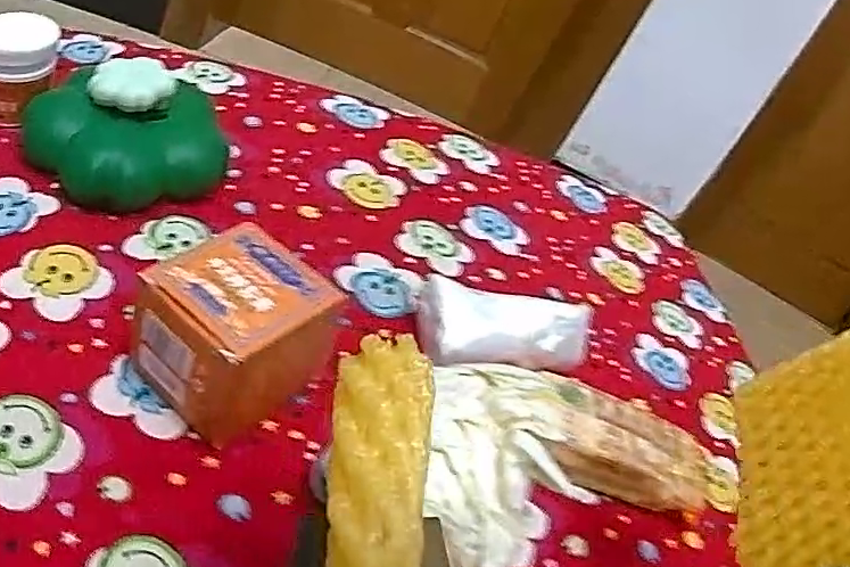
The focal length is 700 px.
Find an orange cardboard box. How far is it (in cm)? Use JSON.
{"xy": [236, 321], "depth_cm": 19.2}
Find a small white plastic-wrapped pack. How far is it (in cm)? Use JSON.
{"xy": [503, 321], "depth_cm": 27.3}
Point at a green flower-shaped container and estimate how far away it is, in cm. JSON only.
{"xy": [122, 150], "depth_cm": 26.1}
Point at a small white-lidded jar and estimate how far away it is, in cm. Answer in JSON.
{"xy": [16, 54], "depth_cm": 25.4}
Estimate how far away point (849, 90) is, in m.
1.46
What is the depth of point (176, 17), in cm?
148.0
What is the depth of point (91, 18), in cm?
146.2
